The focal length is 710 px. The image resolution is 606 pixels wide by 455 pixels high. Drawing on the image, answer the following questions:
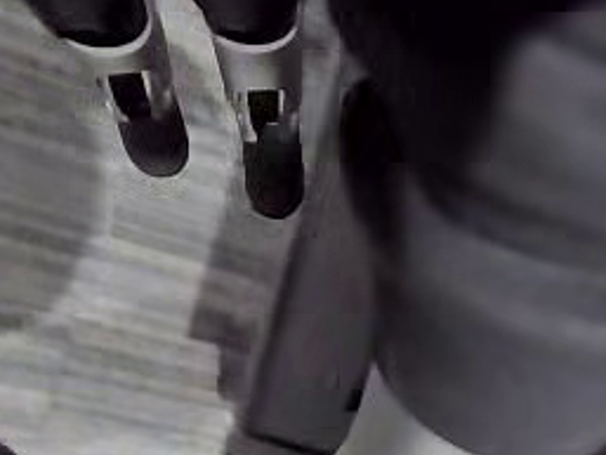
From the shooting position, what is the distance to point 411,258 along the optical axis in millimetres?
71

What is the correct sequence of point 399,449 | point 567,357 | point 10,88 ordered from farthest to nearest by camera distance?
point 10,88, point 399,449, point 567,357

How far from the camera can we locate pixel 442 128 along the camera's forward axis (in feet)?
0.208

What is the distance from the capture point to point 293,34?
0.536ft

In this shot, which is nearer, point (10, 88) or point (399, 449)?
point (399, 449)

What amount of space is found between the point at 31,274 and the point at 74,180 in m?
0.081

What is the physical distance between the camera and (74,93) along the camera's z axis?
1.972 ft

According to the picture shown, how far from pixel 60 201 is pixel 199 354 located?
16.4 centimetres

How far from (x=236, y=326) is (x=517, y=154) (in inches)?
22.39

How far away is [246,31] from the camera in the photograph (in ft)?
0.503

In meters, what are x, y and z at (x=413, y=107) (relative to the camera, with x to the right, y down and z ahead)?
(0.010, -0.011, 0.066)

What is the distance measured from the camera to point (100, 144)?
60.1 centimetres

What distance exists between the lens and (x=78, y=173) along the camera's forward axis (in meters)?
0.592

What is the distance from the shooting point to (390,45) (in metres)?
0.067

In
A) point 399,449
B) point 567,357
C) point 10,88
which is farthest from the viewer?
point 10,88

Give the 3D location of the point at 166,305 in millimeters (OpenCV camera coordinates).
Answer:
(-112, 66, 598)

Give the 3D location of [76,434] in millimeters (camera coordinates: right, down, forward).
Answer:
(-177, 164, 562)

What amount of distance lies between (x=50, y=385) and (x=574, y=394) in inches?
21.70

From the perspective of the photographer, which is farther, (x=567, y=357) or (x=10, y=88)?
(x=10, y=88)

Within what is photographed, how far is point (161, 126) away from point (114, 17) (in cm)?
5.7

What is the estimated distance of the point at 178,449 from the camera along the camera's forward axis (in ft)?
1.921

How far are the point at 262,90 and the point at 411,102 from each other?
0.114m
